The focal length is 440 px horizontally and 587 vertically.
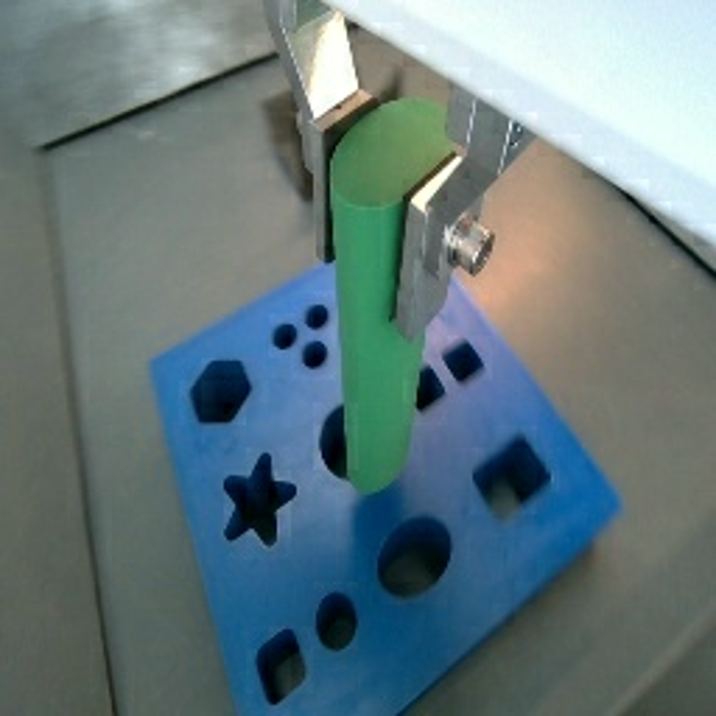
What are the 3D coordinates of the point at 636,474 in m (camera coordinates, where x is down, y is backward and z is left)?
(0.061, -0.314, -0.207)

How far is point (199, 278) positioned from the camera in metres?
0.422

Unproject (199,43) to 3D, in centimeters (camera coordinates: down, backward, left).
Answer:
(-30.8, -56.1, 19.3)

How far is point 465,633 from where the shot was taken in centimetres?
22.9

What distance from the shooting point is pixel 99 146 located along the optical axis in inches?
20.78

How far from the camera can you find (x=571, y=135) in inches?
2.93

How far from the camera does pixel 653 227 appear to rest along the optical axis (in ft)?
1.385

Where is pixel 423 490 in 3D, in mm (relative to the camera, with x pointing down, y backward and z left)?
(59, -265, -45)

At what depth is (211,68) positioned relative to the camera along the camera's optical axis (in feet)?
1.879

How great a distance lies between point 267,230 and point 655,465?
369 mm

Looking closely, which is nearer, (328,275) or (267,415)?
(267,415)

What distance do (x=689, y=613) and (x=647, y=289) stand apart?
0.211 m

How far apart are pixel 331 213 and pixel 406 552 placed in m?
0.203

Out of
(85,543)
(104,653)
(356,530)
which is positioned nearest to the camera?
(356,530)

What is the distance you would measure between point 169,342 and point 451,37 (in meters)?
0.358

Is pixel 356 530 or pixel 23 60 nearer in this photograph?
pixel 356 530

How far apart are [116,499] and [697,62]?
1.187ft

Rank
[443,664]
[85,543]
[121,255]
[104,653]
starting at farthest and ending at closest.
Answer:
[121,255] → [85,543] → [104,653] → [443,664]

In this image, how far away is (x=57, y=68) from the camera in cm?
51.2

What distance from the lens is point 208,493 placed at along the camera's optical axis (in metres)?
0.271

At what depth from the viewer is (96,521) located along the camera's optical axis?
0.317 metres

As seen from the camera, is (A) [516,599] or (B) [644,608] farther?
(B) [644,608]

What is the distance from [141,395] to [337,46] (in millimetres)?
307
